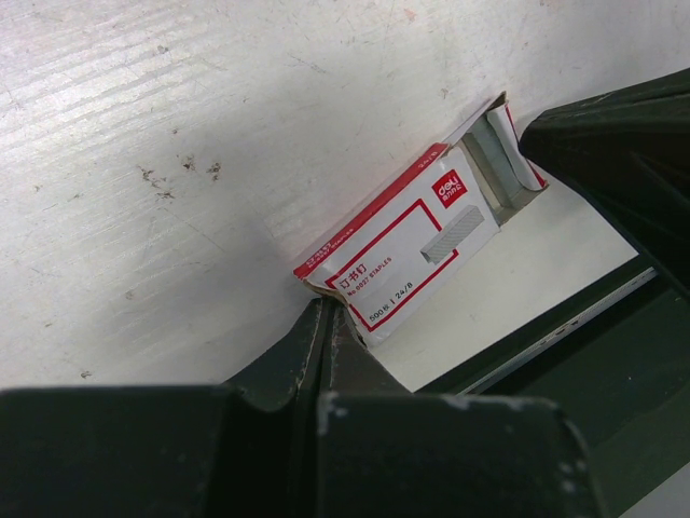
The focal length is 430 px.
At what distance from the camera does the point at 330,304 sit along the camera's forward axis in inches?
5.42

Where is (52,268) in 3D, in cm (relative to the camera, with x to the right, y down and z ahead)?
(-8.3, 0.1, 11.9)

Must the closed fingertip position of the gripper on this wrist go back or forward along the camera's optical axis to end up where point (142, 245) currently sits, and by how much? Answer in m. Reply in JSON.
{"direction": "back", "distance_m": 0.023}

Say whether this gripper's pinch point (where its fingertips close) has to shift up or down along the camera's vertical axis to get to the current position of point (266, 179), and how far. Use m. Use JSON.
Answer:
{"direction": "up", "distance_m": 0.043}

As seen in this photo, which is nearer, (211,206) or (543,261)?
(211,206)

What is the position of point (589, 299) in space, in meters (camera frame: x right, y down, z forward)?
(0.118, 0.017, 0.202)

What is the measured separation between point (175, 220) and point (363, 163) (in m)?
0.063

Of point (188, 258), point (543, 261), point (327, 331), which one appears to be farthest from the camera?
point (543, 261)

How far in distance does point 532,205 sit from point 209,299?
129mm

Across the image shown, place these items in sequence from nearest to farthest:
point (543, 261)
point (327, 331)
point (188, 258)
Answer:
point (327, 331)
point (188, 258)
point (543, 261)

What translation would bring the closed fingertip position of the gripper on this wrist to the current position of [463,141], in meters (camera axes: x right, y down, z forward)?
(0.048, -0.060, 0.000)

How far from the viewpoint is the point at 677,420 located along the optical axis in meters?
0.250

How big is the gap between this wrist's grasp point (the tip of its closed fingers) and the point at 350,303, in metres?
0.011

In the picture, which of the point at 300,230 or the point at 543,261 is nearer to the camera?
the point at 300,230

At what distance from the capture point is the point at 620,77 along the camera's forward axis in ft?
0.552

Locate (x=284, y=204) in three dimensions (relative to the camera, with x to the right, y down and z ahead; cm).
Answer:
(-1.9, -1.9, 13.7)

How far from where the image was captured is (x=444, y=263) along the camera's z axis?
0.492ft

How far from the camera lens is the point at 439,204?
143mm

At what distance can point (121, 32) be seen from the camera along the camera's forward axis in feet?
0.361

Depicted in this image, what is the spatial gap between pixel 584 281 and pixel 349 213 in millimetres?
121

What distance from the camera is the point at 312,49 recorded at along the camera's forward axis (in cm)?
12.7

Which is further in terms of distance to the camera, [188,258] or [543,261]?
[543,261]

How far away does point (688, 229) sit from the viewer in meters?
0.120

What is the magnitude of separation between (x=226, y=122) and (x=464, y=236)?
0.087 metres

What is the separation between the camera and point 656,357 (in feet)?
0.747

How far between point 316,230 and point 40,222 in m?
0.079

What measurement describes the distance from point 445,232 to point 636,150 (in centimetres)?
5.9
